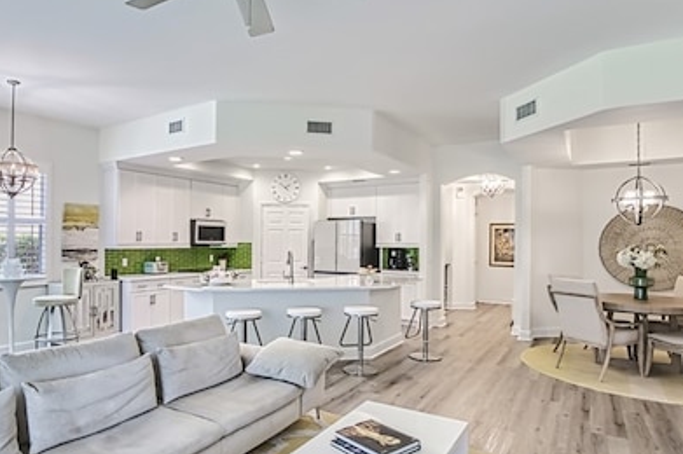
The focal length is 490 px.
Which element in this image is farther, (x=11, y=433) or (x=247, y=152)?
(x=247, y=152)

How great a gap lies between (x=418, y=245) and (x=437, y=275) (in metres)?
0.57

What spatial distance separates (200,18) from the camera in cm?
324

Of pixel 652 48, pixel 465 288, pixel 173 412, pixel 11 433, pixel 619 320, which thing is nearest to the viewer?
pixel 11 433

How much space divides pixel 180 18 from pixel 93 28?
70cm

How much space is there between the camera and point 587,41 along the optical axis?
12.6 ft

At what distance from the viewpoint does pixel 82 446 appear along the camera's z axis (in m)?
2.20

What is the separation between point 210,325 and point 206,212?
462 cm

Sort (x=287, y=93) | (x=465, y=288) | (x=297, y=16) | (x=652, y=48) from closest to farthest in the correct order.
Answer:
1. (x=297, y=16)
2. (x=652, y=48)
3. (x=287, y=93)
4. (x=465, y=288)

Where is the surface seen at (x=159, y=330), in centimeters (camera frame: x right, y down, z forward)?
(-123, 70, 314)

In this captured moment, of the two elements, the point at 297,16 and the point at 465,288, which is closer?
the point at 297,16

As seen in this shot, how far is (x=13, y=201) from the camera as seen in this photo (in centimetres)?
547

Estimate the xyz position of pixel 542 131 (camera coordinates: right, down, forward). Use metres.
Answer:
(1.83, -0.88, 4.79)

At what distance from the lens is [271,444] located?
10.6 ft

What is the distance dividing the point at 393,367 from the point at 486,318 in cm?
393

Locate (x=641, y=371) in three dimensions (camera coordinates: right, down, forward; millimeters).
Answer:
(3040, 1490, 5337)

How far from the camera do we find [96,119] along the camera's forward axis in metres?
5.96

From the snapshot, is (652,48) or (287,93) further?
(287,93)

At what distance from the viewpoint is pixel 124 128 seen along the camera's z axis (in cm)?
621

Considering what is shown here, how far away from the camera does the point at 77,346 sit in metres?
2.58

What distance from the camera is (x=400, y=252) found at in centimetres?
848

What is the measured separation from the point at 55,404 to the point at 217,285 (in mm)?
2921

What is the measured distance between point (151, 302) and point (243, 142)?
300 cm
